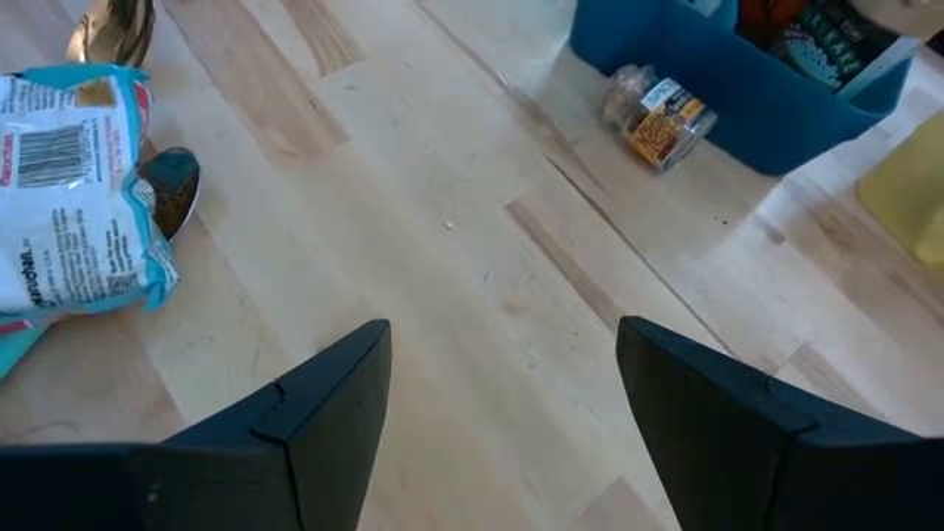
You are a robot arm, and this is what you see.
Which way should the end effector shift to line up with the packet seen at [86, 263], left or right?
left
Estimate depth: the packet seen at [86, 263].
17.5 cm
